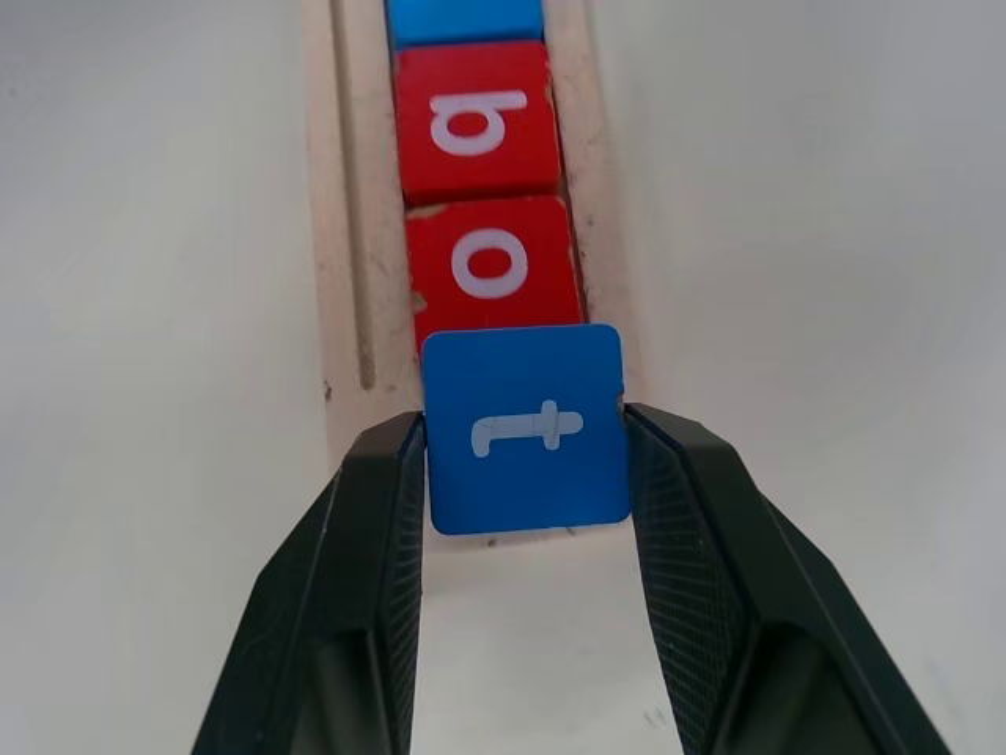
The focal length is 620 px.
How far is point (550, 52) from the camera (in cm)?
12.5
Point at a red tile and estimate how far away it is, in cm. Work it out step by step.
Pixel: (477, 114)
Endpoints: (397, 128), (554, 113)
Size in pixels = √((554 − 397)² + (128 − 113)²) = 158 px
Real size ≈ 3.0 cm
Depth = focal length × real size ÷ size in pixels = 620 × 3.0 ÷ 158 = 11.8 cm
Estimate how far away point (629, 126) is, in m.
0.14
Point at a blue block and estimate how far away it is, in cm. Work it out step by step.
Pixel: (543, 464)
Endpoints: (520, 329), (531, 527)
Size in pixels = √((531 − 520)² + (527 − 329)²) = 198 px
Real size ≈ 3.1 cm
Depth = focal length × real size ÷ size in pixels = 620 × 3.1 ÷ 198 = 9.7 cm
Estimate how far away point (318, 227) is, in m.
0.12
